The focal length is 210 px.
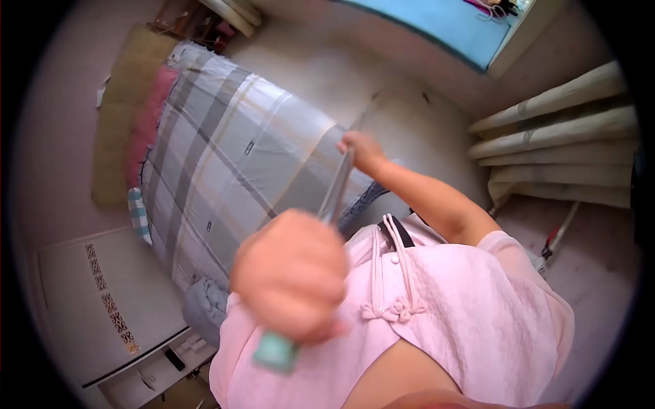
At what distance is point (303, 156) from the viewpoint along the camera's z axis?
0.834 metres

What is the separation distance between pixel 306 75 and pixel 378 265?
1534 mm

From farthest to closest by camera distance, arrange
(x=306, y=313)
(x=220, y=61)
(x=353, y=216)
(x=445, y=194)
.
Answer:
(x=220, y=61)
(x=353, y=216)
(x=445, y=194)
(x=306, y=313)

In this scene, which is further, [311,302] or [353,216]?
[353,216]

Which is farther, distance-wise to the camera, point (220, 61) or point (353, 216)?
point (220, 61)

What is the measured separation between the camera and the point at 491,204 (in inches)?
35.93

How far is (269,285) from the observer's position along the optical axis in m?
0.100

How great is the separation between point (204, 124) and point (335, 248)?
1307 millimetres

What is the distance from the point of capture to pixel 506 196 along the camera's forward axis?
0.859 meters

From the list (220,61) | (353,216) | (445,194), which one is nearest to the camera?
(445,194)

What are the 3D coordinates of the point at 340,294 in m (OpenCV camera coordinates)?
(0.006, 0.051, 0.103)

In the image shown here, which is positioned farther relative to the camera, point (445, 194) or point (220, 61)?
point (220, 61)

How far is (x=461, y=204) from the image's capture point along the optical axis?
0.966ft

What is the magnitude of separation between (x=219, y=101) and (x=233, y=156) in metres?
0.372

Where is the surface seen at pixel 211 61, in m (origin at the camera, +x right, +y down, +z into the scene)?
(-0.771, -0.906, 0.999)

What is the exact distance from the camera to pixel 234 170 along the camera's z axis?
1.002 meters

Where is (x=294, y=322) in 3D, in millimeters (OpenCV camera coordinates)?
(-16, 60, 87)

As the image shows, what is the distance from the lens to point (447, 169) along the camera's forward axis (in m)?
1.186

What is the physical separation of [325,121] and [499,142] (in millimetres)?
774

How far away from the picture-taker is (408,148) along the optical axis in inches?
50.50

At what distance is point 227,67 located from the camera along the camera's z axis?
38.33 inches

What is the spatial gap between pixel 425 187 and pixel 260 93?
914 millimetres

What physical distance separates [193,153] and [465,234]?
4.666 feet
